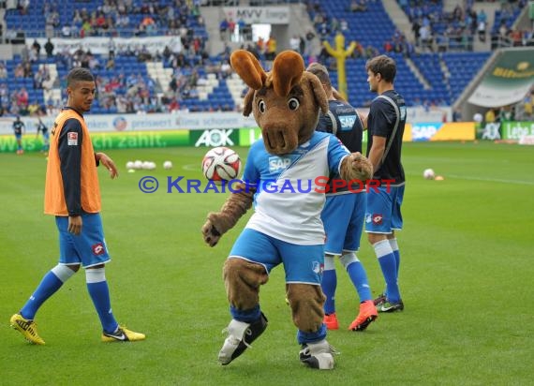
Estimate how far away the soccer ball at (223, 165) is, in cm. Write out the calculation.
Opposite edges: (202, 163), (241, 163)
Real span ≈ 31.6 cm
Span in the image = 241 - 202 = 39 px
Focal length ≈ 920 px
Distance = focal length × real span / span in the image = 920 × 31.6 / 39 = 745.4 cm
